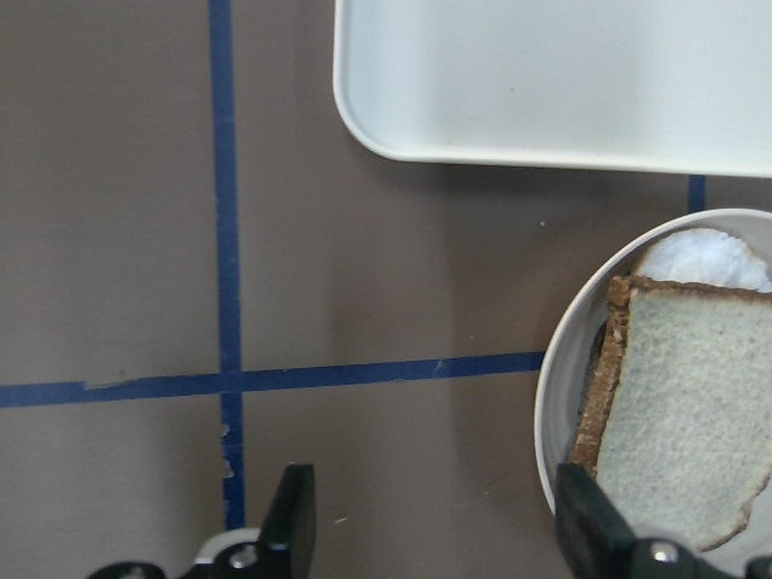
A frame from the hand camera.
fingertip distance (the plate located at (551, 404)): 13 cm.
